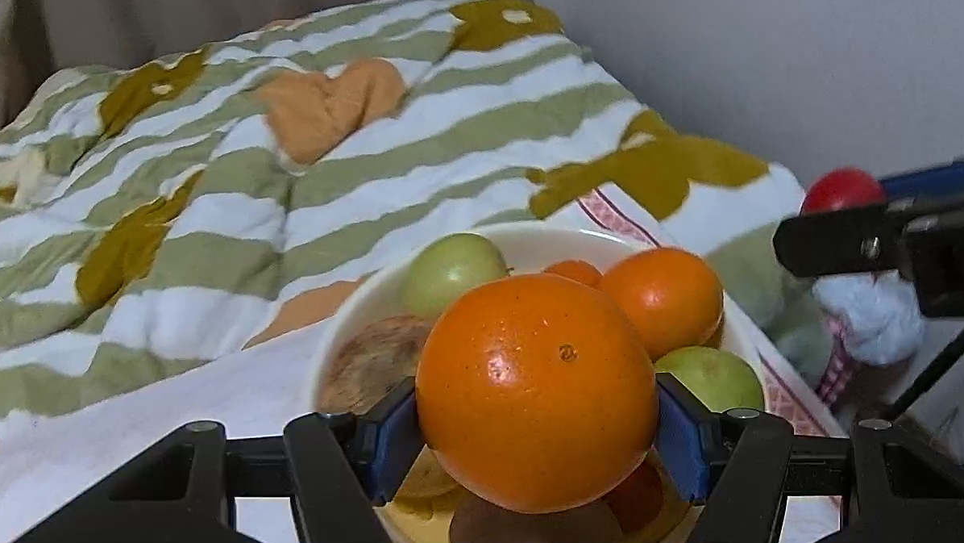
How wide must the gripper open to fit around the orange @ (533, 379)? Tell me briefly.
That'd be about 5.3 cm.

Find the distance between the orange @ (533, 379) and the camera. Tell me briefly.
Roughly 12.0 cm.

